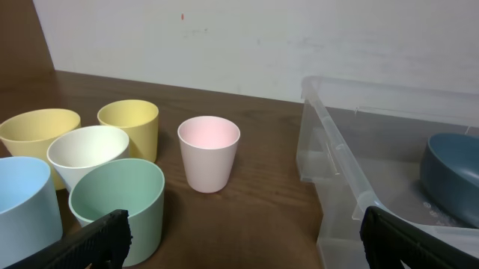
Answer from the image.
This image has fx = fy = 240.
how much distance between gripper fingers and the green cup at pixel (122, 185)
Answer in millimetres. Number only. 202
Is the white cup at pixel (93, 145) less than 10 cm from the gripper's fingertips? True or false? False
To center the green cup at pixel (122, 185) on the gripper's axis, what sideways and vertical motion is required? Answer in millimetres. left by 124 and down by 87
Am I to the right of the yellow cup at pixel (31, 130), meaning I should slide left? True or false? True
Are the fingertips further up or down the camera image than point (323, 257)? Up
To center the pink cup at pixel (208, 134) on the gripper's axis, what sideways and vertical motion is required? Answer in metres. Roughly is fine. left by 0.05 and down by 0.08
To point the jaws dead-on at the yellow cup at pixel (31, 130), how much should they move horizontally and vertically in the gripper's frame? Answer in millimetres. left by 264 and down by 56
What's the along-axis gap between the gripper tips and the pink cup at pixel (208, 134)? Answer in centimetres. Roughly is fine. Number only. 24
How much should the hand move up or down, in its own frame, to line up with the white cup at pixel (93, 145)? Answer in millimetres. down by 67
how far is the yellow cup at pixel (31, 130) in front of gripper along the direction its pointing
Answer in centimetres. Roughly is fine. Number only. 20
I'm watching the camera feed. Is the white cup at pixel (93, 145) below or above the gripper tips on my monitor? Above
